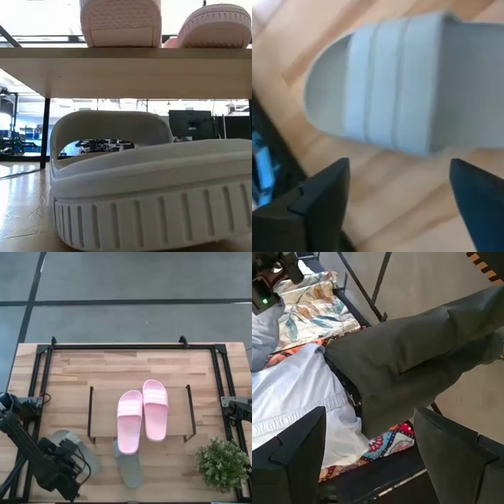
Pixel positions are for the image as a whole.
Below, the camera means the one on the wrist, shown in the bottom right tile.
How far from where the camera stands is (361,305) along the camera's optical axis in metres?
2.40

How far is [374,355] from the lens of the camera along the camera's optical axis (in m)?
0.63

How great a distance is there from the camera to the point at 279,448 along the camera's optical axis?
6.2cm

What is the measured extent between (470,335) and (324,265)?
2806 millimetres

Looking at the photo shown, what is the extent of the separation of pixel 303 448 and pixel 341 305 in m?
2.55

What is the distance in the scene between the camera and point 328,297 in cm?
250.0

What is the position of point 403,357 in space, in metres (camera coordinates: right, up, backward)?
(0.071, 0.059, -0.665)

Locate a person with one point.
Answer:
[271, 385]

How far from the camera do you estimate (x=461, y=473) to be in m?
0.07

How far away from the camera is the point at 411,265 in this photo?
1.60 metres

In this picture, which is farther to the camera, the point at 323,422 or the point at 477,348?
the point at 477,348

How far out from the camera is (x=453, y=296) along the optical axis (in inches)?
54.46

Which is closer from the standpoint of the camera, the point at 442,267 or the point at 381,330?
the point at 381,330

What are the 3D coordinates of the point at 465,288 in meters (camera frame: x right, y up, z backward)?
(0.475, 0.492, -1.301)

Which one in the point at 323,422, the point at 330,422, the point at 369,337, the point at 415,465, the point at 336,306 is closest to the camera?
the point at 323,422

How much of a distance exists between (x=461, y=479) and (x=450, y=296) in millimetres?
1482

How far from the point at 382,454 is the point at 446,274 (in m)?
1.33

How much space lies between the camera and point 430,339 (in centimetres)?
68.5
